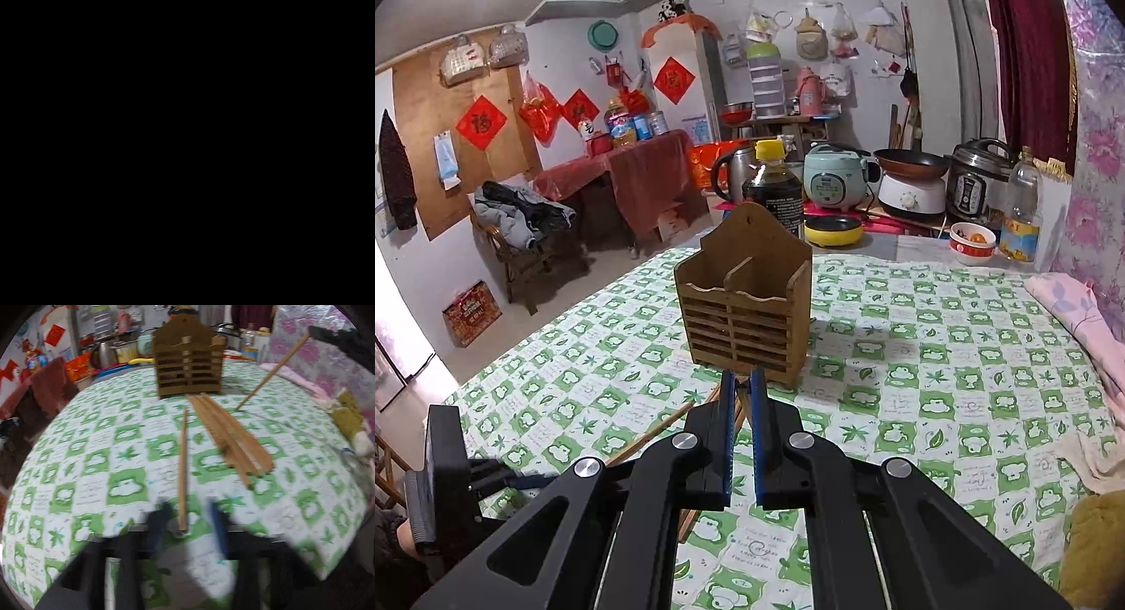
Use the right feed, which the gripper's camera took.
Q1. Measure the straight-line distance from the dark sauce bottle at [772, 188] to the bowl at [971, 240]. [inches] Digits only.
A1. 22.5

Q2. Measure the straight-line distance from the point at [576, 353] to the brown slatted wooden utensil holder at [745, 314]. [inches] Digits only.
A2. 11.9

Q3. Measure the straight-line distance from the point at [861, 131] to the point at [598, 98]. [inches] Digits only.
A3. 93.3

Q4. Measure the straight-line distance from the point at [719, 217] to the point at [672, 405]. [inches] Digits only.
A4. 78.7

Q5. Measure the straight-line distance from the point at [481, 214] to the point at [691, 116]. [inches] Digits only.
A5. 70.4

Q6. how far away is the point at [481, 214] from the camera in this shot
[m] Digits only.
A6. 1.357

